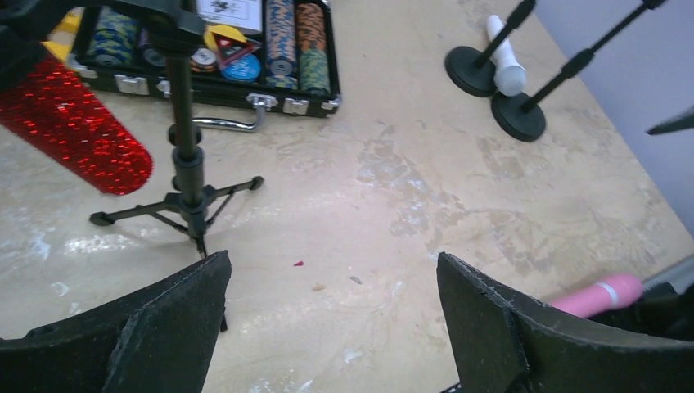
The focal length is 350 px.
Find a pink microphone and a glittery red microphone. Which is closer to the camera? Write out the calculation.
Pink microphone: pixel (615, 291), depth ≈ 46.7 cm
Glittery red microphone: pixel (54, 114), depth ≈ 15.4 cm
Depths: 15.4 < 46.7
Answer: glittery red microphone
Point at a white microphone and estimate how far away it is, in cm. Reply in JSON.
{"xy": [509, 77], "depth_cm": 58.2}
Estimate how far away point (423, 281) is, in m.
0.42
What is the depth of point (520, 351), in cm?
7.6
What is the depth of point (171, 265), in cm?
34.2
